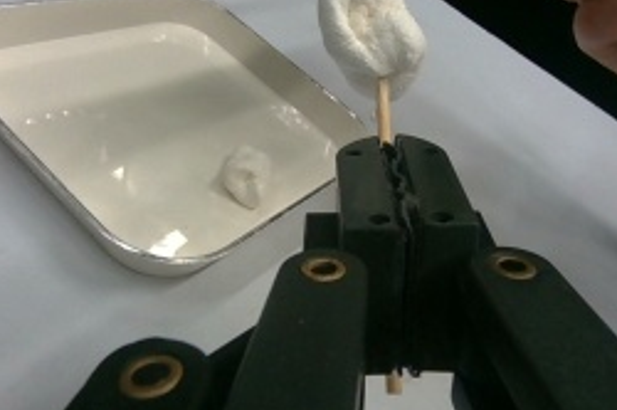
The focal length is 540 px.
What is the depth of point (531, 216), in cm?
32.7
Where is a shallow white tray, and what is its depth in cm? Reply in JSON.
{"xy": [122, 85], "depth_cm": 25.2}
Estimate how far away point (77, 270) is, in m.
0.179
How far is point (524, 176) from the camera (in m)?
0.359
